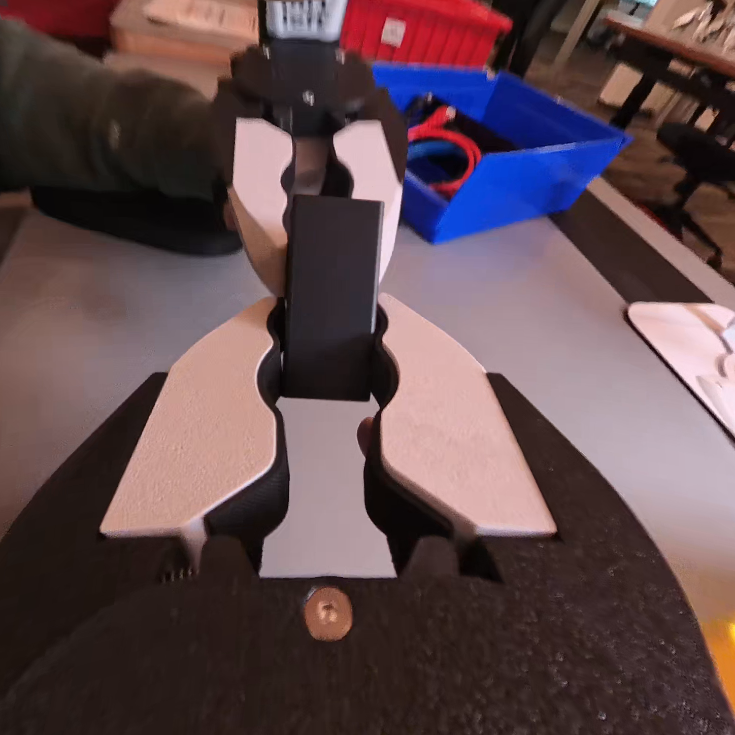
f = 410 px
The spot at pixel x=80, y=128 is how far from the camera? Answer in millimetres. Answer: about 254 mm
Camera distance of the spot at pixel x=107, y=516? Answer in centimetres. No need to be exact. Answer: about 6 cm
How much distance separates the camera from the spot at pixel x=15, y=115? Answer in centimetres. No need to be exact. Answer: about 24 cm
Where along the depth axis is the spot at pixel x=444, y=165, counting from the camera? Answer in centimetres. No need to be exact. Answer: about 51 cm
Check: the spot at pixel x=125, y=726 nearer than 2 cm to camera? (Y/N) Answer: N
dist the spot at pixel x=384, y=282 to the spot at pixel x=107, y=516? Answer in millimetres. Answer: about 318 mm
